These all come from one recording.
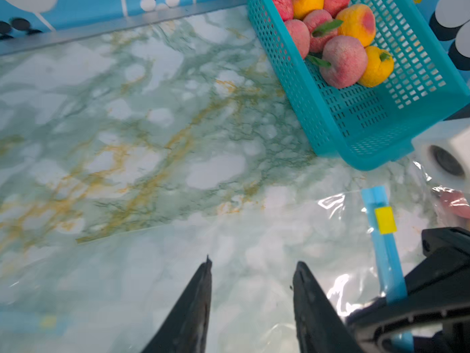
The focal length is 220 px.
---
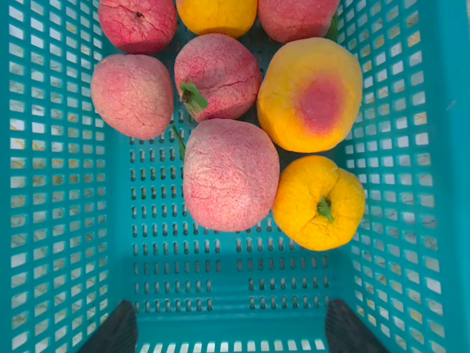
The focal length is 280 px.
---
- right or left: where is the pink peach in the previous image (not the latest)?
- right
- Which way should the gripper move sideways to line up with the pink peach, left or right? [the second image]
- left
